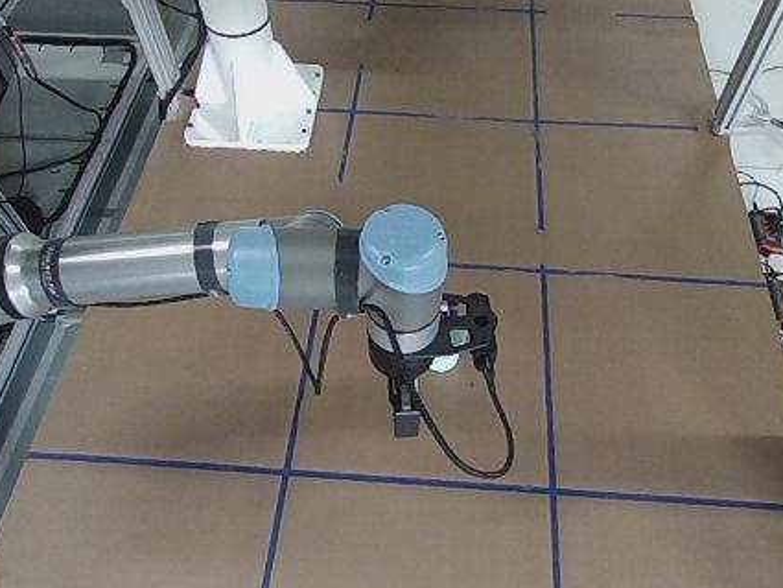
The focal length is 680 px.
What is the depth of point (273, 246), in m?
0.59
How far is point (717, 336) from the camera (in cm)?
115.8
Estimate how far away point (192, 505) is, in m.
0.99
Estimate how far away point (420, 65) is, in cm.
157.4
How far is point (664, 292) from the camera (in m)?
1.22
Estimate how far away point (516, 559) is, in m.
0.95
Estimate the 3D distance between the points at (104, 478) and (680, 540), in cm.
84.7
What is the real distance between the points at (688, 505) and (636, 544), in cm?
10.2
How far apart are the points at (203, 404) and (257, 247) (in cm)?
58.1
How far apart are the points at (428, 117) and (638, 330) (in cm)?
64.2
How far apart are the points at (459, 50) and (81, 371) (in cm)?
107.6
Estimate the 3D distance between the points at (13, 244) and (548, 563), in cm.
78.2
